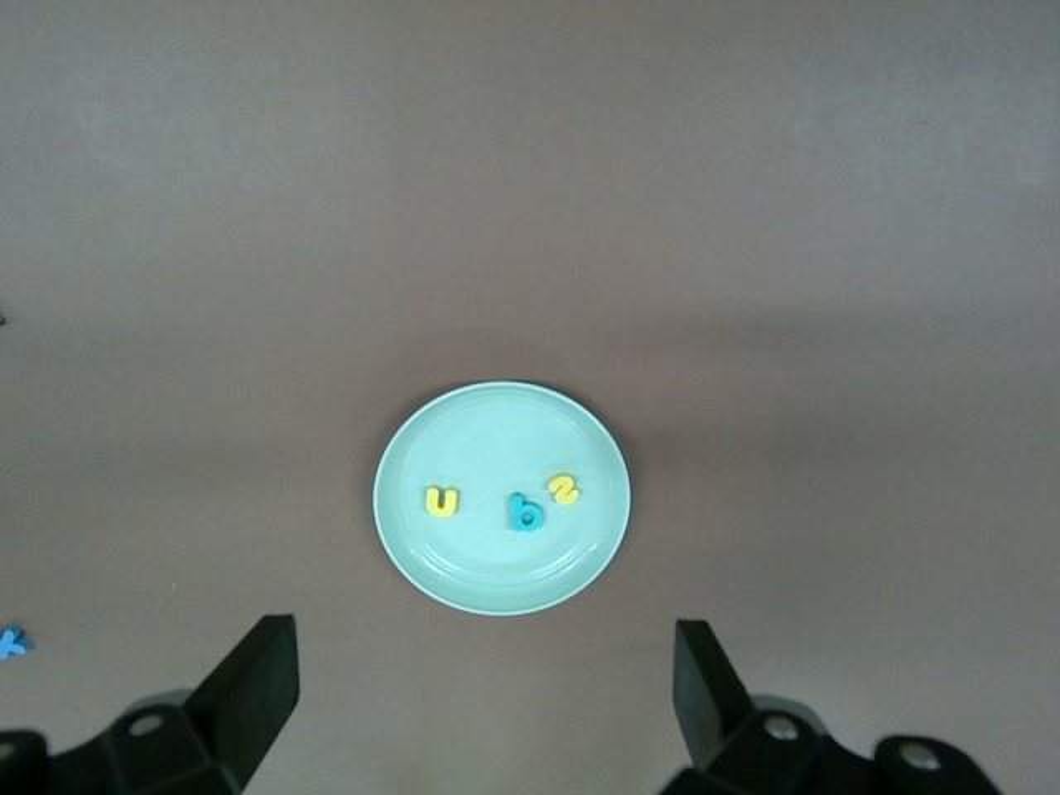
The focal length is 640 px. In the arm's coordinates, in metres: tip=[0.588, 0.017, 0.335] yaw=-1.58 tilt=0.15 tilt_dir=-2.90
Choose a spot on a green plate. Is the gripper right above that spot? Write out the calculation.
Green plate: at (497, 416)
Where the gripper would land: (498, 364)
Error right in the picture ≈ -0.002 m
Error up in the picture ≈ -0.040 m
Picture right, in the arm's axes = (cos(yaw), sin(yaw)) = (cos(-1.58), sin(-1.58)) = (-0.009, -1.000)
Picture up, in the arm's axes = (-sin(yaw), cos(yaw)) = (1.000, -0.009)
Move = error right * picture right + error up * picture up = -0.002 * (-0.009, -1.000) + (-0.040) * (1.000, -0.009) = (-0.040, 0.002) m
New position = tip + move = (0.588, 0.017) + (-0.040, 0.002) = (0.548, 0.019) m
Length of the move = sqrt((-0.040)^2 + 0.002^2) = 0.040 m
Lined up (within 0.02 m)? 0.040 >= 0.02, so no
